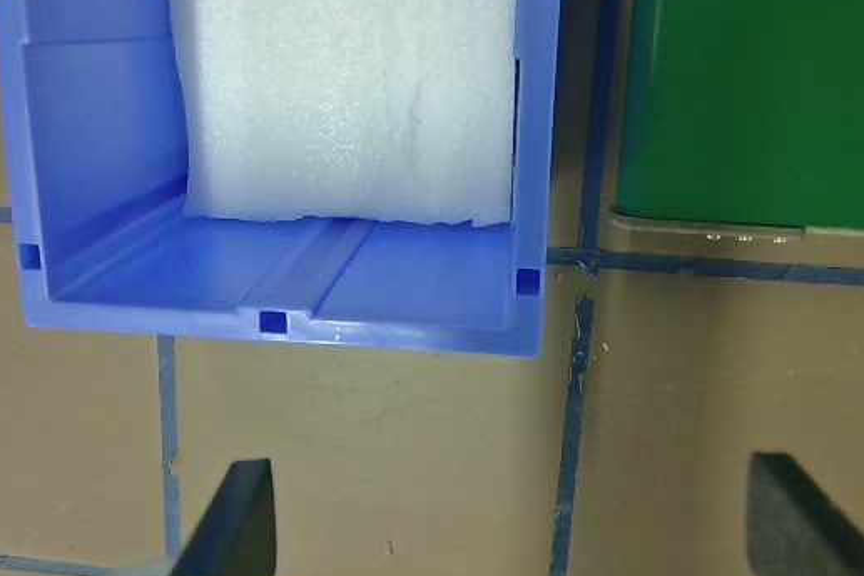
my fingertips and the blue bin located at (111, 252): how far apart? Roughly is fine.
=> 10 inches.
